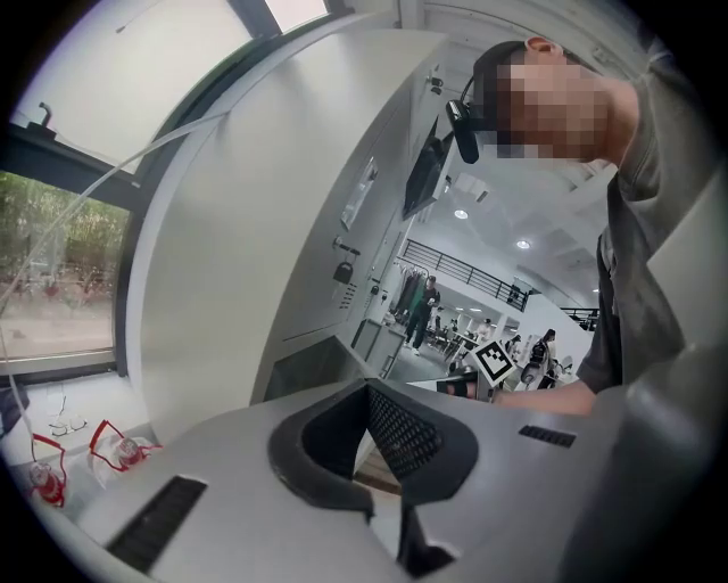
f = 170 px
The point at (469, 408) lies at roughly 6.3 cm from the camera.
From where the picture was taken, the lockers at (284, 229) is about 16.3 cm away.
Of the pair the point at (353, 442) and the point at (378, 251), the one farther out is the point at (378, 251).
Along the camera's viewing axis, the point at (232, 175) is 19.1 cm out.
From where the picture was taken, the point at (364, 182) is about 21.6 cm away.
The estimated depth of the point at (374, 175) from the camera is 23.5 cm.
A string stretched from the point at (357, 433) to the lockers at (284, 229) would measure 18.6 cm.
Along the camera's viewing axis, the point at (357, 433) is 8.9 cm out.
